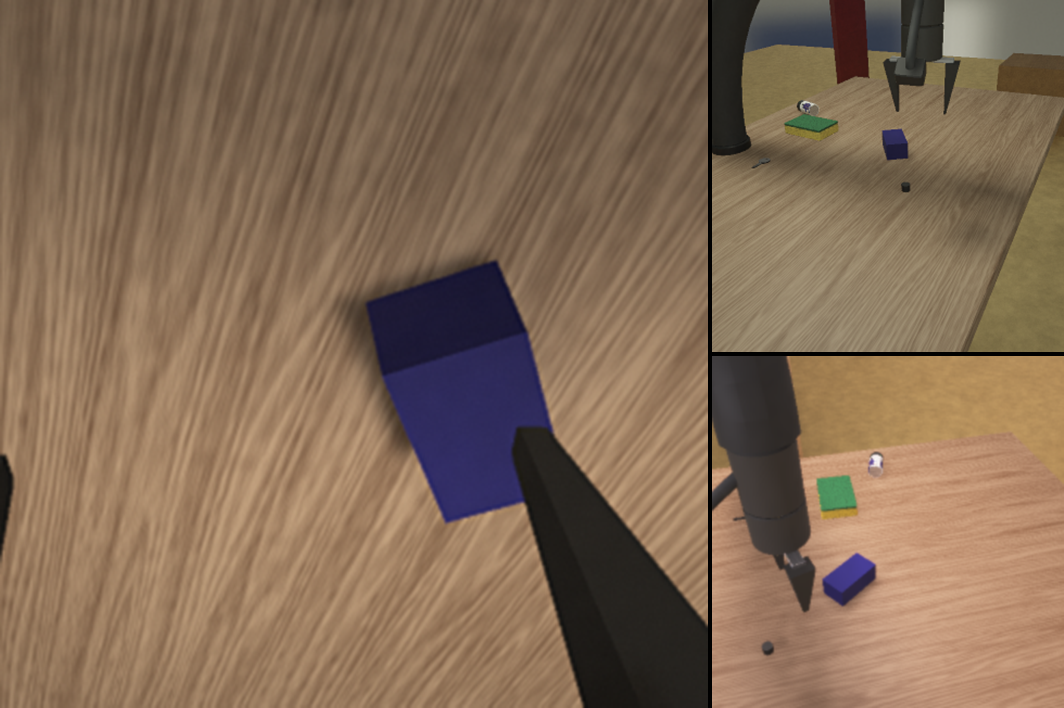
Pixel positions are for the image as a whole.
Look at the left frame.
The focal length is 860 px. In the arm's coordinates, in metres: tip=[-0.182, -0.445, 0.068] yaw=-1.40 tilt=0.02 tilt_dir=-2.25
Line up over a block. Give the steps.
Block: at (460, 385)
Spot straight below the gripper: (237, 78)
Error right in the picture: about 0.064 m
Error up in the picture: about -0.090 m
Picture right, in the arm's axes = (cos(yaw), sin(yaw)) = (cos(-1.40), sin(-1.40)) = (0.170, -0.985)
Picture up, in the arm's axes = (-sin(yaw), cos(yaw)) = (0.985, 0.170)
Move = error right * picture right + error up * picture up = 0.064 * (0.170, -0.985) + (-0.090) * (0.985, 0.170) = (-0.078, -0.078) m
Target = tip + move = (-0.182, -0.445) + (-0.078, -0.078) = (-0.260, -0.523) m
Distance to move = sqrt((-0.078)^2 + (-0.078)^2) = 0.110 m
Already lined up (within 0.02 m)? 0.110 >= 0.02, so no
